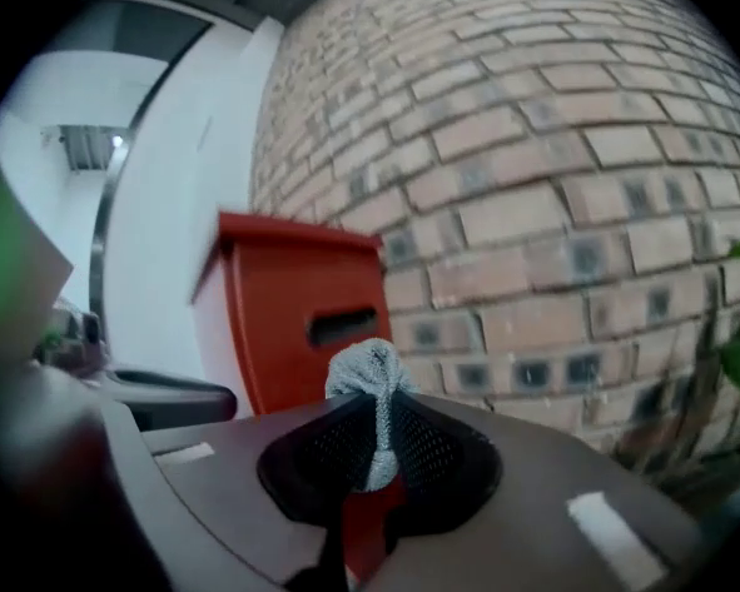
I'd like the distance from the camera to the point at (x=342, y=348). 17.7 cm
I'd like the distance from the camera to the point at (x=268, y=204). 46.9 cm
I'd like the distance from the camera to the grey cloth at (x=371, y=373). 10.7 cm
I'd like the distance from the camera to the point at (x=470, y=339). 20.7 cm
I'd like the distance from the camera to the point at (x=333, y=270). 18.2 cm
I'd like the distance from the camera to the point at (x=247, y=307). 11.4 cm
